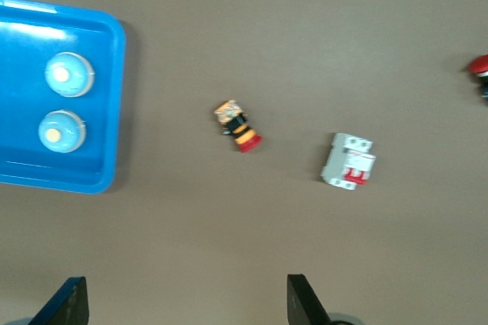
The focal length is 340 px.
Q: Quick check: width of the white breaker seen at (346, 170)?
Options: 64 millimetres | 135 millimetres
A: 64 millimetres
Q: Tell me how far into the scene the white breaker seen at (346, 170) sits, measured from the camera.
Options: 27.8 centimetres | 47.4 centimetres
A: 47.4 centimetres
